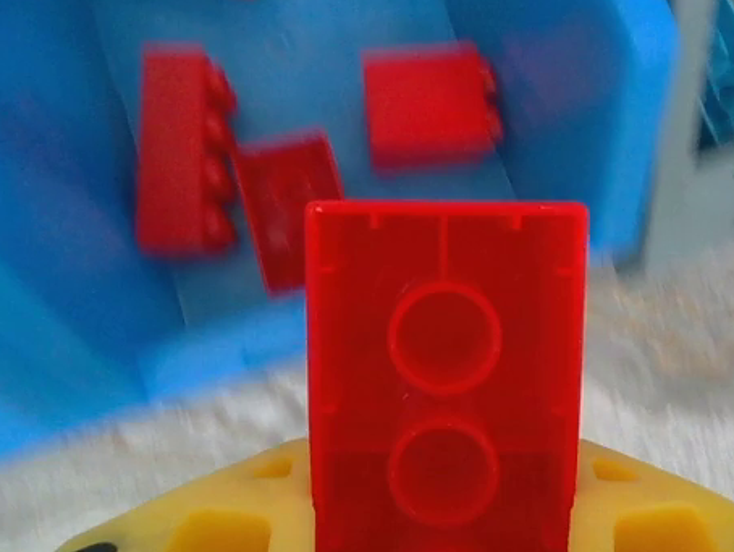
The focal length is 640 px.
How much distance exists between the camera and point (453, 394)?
0.211 ft

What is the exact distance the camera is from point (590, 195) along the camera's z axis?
6.48 inches

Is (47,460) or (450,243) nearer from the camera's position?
(450,243)

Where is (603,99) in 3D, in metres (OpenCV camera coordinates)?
(0.055, -0.041, 0.141)

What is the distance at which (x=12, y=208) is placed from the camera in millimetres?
139

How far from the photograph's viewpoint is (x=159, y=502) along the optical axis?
0.07 m

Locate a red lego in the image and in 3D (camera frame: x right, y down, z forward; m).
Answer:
(448, 402), at (0.008, 0.013, 0.064)

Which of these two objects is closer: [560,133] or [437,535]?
[437,535]

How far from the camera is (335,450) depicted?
6.6cm

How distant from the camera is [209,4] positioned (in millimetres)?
239

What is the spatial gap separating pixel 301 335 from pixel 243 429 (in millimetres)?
70

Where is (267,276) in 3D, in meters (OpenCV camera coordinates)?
(-0.031, 0.000, 0.206)

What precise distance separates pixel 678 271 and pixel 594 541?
19.3 cm

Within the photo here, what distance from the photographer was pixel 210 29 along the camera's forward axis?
23.8 centimetres

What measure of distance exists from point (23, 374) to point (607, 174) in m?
0.14

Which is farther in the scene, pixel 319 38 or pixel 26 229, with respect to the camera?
pixel 319 38

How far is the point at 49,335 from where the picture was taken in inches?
5.63

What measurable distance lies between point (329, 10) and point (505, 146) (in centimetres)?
8.6
